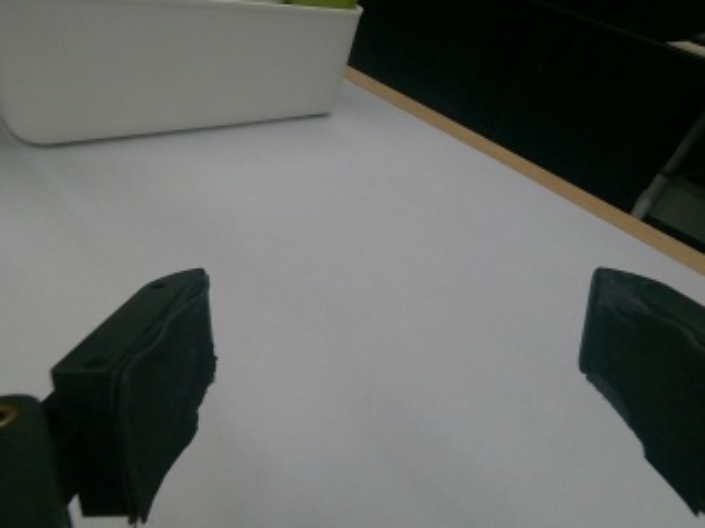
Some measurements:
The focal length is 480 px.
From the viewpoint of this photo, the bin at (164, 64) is 31.6 centimeters away.
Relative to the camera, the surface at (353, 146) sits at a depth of 41.5 centimeters.
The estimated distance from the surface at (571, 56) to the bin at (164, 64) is 165.7 centimeters.
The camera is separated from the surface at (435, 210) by 35.6 centimeters.
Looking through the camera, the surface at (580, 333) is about 27.9 centimeters away.
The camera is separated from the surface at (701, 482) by 6.6 centimeters.
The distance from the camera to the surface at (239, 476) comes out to 17.1 centimeters.
